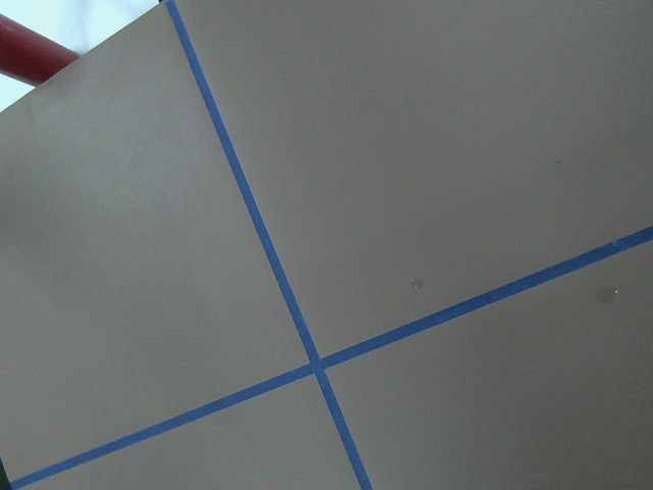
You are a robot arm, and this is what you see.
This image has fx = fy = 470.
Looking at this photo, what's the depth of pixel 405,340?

~16.3 in.

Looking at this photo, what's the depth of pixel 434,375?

~16.1 in.

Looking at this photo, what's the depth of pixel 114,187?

~19.6 in.

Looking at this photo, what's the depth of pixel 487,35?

~15.7 in.

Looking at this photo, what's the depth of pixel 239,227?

~18.1 in.

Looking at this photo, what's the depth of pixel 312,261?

~17.3 in.

